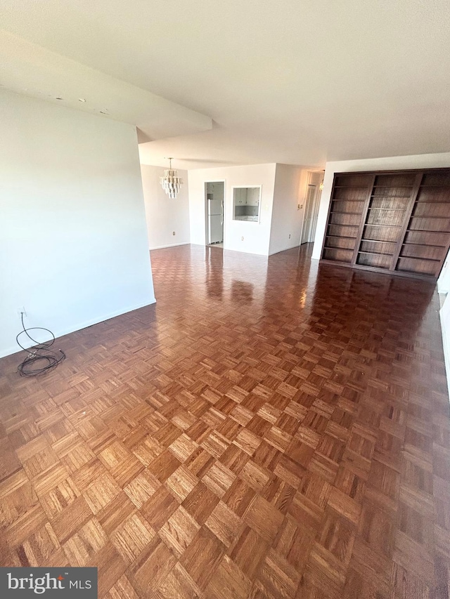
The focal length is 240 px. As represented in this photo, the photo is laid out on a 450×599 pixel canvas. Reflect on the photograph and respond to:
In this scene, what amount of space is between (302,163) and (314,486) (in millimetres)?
6584

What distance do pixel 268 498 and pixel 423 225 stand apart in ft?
19.3

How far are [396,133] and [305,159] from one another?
2292 millimetres

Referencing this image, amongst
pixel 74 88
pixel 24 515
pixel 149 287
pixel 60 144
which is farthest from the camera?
pixel 149 287

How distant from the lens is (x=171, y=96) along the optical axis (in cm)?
219

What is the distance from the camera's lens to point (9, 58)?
150 centimetres

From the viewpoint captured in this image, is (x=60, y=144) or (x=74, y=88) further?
(x=60, y=144)

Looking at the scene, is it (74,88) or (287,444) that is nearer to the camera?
(287,444)

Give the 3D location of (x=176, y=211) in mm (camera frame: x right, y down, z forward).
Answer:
(-1495, -2750, 7449)

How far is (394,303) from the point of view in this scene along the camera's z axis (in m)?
3.77

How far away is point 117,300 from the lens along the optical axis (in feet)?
10.5

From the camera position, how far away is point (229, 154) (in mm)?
4777

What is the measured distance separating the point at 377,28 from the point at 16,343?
362cm

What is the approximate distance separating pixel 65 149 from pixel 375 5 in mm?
2537

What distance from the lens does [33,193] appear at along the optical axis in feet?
7.22

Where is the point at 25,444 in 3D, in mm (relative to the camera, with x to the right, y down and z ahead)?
(-1250, 908, 1505)

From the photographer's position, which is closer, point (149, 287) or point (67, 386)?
point (67, 386)

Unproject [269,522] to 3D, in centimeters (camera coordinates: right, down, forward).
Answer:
(21, 106, 114)

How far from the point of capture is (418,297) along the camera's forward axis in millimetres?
4055

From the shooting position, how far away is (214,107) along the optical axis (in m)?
2.42

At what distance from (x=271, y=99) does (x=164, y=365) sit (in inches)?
103

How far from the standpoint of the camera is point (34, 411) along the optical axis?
175 centimetres

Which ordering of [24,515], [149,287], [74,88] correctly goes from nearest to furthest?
[24,515]
[74,88]
[149,287]
